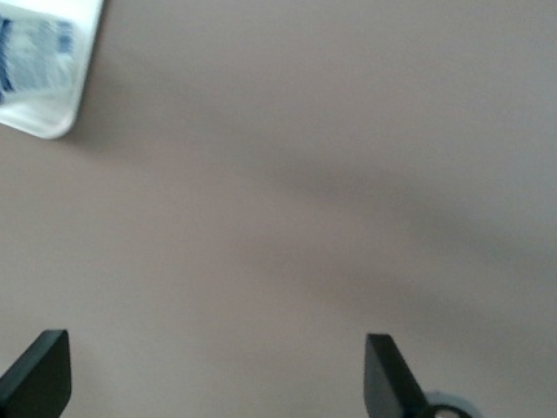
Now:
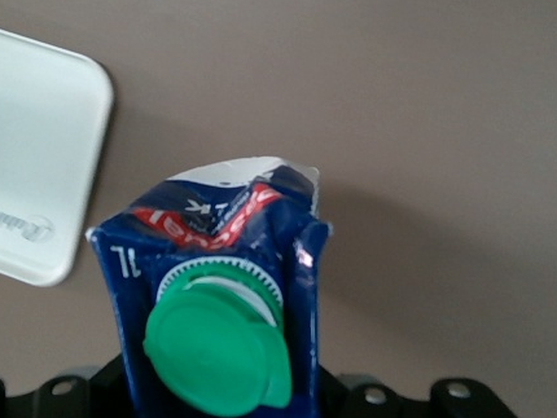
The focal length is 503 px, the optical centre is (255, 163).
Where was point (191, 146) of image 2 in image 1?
[182, 8]
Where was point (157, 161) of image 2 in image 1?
[152, 21]
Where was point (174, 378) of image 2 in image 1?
moved
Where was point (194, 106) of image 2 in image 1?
out of view
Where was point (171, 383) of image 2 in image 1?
moved
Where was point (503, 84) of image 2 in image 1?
out of view
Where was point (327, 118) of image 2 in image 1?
out of view
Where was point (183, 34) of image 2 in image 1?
out of view
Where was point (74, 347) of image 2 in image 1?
[77, 196]
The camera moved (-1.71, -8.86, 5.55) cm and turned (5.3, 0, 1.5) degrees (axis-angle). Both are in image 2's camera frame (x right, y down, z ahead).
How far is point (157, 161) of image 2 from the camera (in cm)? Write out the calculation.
In image 1: (152, 21)
Lens distortion: small
Corrected for the turn = (152, 21) rotated by (-5.3, 0, -1.5) degrees = (151, 73)
Parallax in y = 73 - 161 = -88 px
Pixels from centre = 73 - 163 = -90 px
Depth = (focal length * move down - pixels from centre * move ahead) / parallax = (503 * (-8.86) - (-90) * 5.55) / (-88) = (-4456.58 - (-499.5)) / (-88) = -3957.08 / (-88) = 45.0 cm
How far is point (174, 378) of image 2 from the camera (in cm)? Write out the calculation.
In image 1: it moved, so can't triangulate
Depth ≈ 10.5 cm
